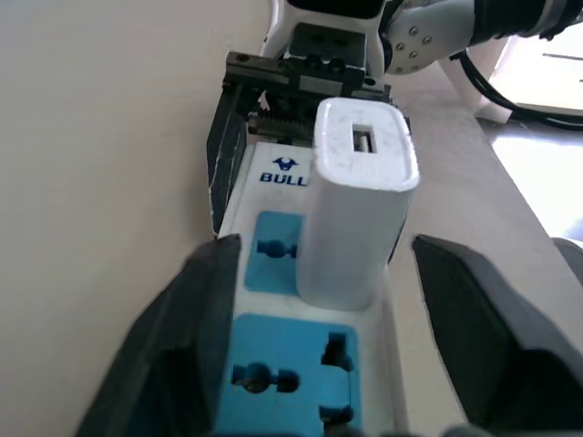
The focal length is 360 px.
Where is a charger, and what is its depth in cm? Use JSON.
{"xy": [365, 172], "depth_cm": 7.8}
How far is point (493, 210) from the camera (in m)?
0.193
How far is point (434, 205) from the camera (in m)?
0.192
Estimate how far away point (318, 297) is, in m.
0.101
